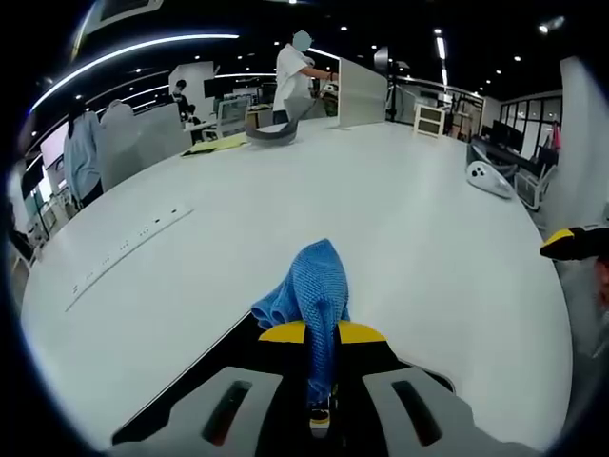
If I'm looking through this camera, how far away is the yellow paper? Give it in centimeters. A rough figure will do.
In this image, the depth of the yellow paper is roughly 68 cm.
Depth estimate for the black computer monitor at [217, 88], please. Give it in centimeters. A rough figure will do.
The black computer monitor at [217, 88] has a depth from the camera of 266 cm.
